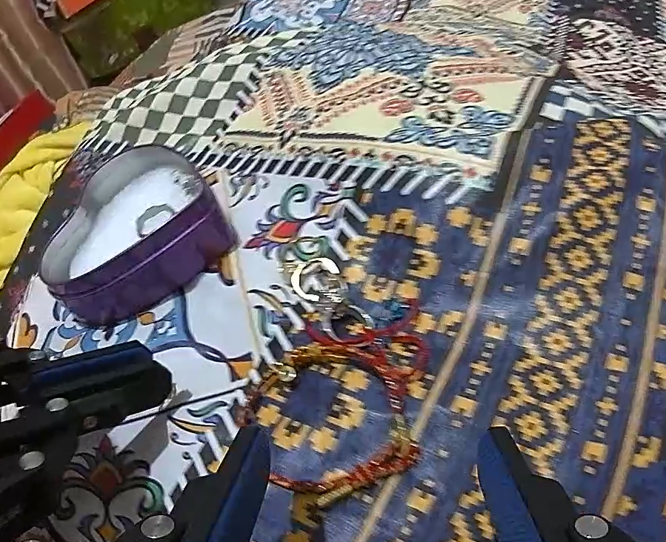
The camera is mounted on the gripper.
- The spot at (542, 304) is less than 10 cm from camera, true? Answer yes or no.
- No.
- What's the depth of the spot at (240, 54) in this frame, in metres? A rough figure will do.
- About 0.30 m.
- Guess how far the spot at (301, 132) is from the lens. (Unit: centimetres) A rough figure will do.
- About 24 cm.
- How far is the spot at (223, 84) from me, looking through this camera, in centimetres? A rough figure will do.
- About 29 cm.
